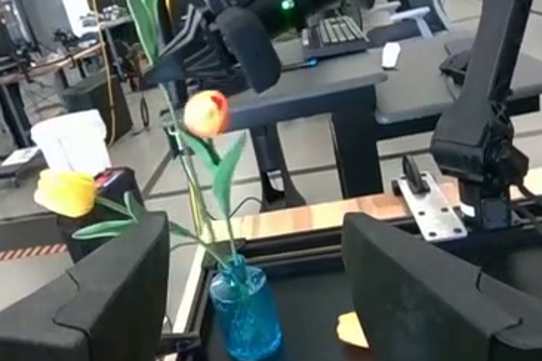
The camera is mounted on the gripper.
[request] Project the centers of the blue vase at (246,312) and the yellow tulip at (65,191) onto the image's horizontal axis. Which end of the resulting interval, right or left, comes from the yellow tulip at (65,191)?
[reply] Left.
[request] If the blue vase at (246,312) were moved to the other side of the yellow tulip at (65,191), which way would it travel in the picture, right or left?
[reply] Left.
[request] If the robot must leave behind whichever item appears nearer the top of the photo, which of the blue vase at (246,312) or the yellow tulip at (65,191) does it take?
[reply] The blue vase.
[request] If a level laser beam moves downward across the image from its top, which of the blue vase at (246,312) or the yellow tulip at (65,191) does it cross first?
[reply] The yellow tulip.
